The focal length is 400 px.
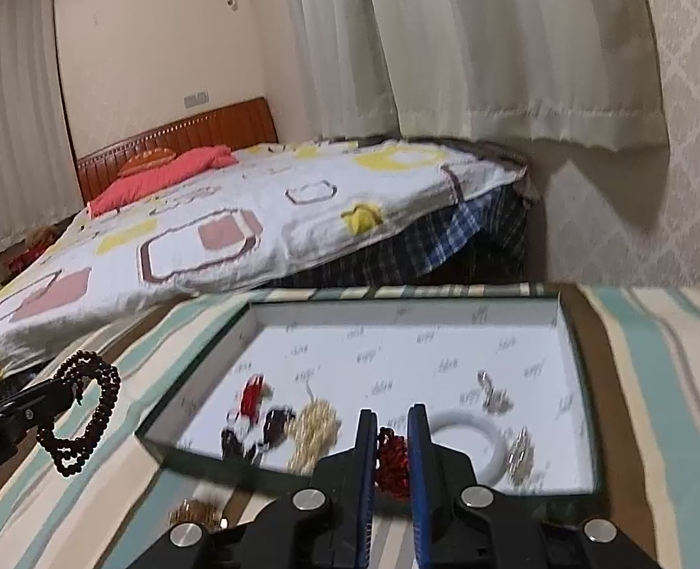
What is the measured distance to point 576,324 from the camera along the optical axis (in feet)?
1.082

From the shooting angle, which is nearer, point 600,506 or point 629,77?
point 600,506

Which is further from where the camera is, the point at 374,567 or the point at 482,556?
the point at 374,567

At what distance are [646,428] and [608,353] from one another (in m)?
0.086

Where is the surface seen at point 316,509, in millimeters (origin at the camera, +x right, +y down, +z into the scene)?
(-7, 44, 70)

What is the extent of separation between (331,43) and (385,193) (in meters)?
0.853

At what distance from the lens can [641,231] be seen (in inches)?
26.82

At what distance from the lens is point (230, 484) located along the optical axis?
0.835 feet

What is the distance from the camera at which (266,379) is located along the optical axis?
1.183 ft

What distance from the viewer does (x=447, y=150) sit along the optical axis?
1.036 m

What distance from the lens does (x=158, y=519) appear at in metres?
0.231

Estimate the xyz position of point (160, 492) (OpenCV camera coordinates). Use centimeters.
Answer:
(-15.2, 15.6, 25.5)

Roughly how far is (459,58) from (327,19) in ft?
2.395

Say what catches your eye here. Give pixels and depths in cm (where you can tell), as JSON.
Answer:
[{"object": "white bangle", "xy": [471, 441]}, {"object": "silver ring", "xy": [490, 391]}, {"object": "red knotted charm", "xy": [252, 398], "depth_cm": 32.5}, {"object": "dark red bead strand", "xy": [89, 417]}, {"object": "green tray", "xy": [583, 399], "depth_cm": 22.3}, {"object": "small red ornament", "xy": [392, 458], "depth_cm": 11.3}]

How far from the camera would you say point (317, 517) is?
6.9cm

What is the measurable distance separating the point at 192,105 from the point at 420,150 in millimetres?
2057

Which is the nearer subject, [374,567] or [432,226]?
[374,567]

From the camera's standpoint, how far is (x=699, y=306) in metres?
0.330
